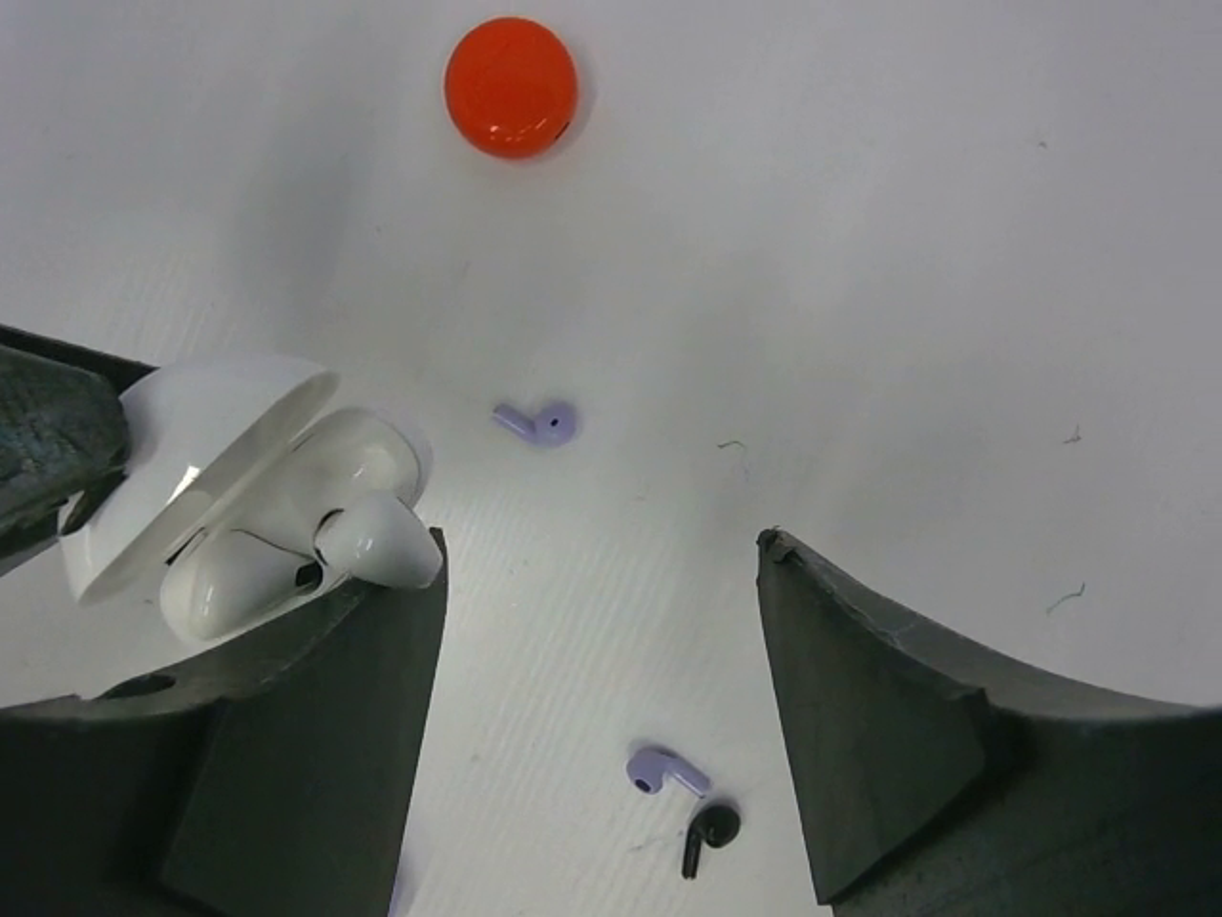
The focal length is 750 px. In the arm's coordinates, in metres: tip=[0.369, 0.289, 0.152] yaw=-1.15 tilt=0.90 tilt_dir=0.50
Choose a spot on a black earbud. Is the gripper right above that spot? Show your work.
Black earbud: at (715, 826)
Spot straight below the gripper: (637, 508)
Error right in the picture ≈ 0.030 m
Error up in the picture ≈ -0.120 m
Picture right, in the arm's axes = (cos(yaw), sin(yaw)) = (cos(-1.15), sin(-1.15)) = (0.408, -0.913)
Picture up, in the arm's axes = (-sin(yaw), cos(yaw)) = (0.913, 0.408)
Move = error right × picture right + error up × picture up = 0.030 × (0.408, -0.913) + (-0.120) × (0.913, 0.408) = (-0.097, -0.076) m
Goal = tip + move = (0.369, 0.289) + (-0.097, -0.076) = (0.272, 0.213) m
Length of the move = √((-0.097)² + (-0.076)²) = 0.123 m
Lined up (within 0.02 m)? 0.123 ≥ 0.02, so no
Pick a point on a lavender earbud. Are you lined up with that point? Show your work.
Lavender earbud: at (554, 425)
Spot straight below the gripper: (637, 508)
Error right in the picture ≈ -0.030 m
Error up in the picture ≈ 0.032 m
Picture right, in the arm's axes = (cos(yaw), sin(yaw)) = (cos(-1.15), sin(-1.15)) = (0.408, -0.913)
Picture up, in the arm's axes = (-sin(yaw), cos(yaw)) = (0.913, 0.408)
Move = error right × picture right + error up × picture up = -0.030 × (0.408, -0.913) + 0.032 × (0.913, 0.408) = (0.017, 0.040) m
Goal = tip + move = (0.369, 0.289) + (0.017, 0.040) = (0.386, 0.329) m
Length of the move = √(0.017² + 0.040²) = 0.043 m
Lined up (within 0.02 m)? 0.043 ≥ 0.02, so no
